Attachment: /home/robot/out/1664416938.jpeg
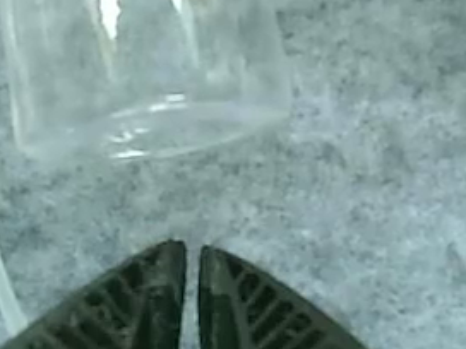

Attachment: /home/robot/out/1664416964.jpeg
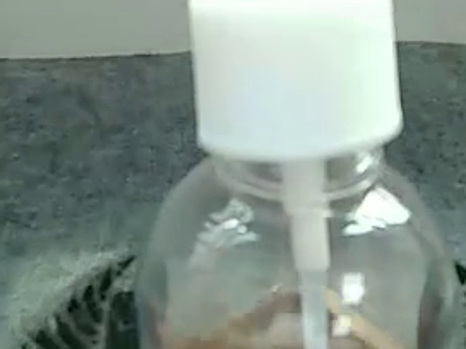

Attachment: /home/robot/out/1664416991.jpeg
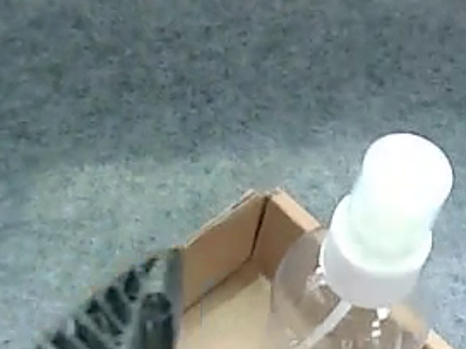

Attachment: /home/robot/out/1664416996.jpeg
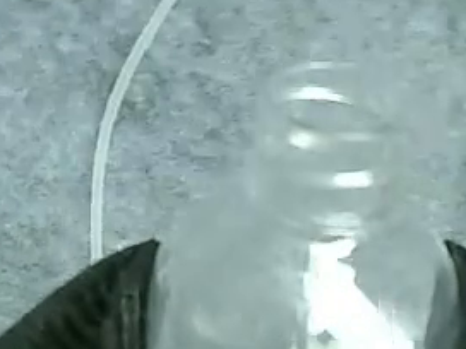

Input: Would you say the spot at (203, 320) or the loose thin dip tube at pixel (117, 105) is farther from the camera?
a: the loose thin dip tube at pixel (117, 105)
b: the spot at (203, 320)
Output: a: the loose thin dip tube at pixel (117, 105)
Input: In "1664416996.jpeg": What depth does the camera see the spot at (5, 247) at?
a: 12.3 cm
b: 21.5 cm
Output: b: 21.5 cm
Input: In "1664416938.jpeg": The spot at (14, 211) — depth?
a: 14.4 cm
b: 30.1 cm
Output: a: 14.4 cm
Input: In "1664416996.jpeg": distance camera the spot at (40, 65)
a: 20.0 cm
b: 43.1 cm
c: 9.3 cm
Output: a: 20.0 cm
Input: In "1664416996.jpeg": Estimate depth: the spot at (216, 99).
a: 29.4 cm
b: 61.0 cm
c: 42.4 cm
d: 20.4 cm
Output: d: 20.4 cm
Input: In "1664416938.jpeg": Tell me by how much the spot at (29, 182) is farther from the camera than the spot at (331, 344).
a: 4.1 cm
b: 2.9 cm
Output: a: 4.1 cm
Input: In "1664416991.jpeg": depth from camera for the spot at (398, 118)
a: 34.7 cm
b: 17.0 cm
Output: a: 34.7 cm
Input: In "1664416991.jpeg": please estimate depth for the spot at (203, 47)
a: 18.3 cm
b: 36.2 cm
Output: b: 36.2 cm
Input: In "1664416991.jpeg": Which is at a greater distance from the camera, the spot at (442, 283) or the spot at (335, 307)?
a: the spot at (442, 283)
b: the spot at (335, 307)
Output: a: the spot at (442, 283)
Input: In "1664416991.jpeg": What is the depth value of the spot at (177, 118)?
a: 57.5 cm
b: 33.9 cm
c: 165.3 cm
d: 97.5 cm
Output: b: 33.9 cm
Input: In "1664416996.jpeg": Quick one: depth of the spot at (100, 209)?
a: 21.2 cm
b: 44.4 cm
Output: a: 21.2 cm
